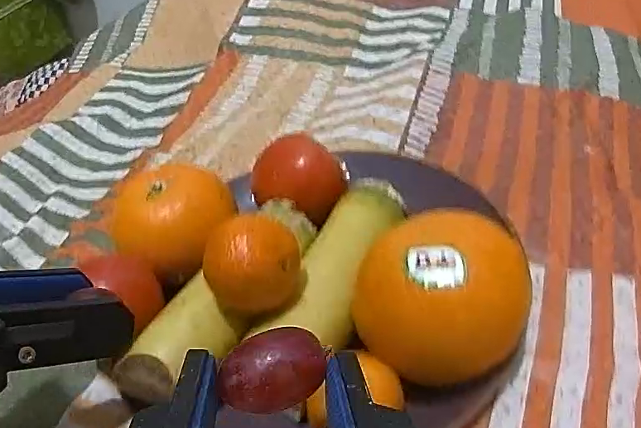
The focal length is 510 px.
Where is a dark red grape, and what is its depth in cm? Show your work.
Position in the image: (273, 370)
Edges: (258, 335), (285, 409)
Size in the image = √((285 − 258)² + (409 − 335)²) = 79 px
Actual size ≈ 1.9 cm
Distance from the camera = focal length × actual size ÷ size in the image = 510 × 1.9 ÷ 79 = 12.3 cm
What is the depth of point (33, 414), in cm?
21.9
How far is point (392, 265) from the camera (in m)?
0.169
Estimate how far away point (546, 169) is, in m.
0.270
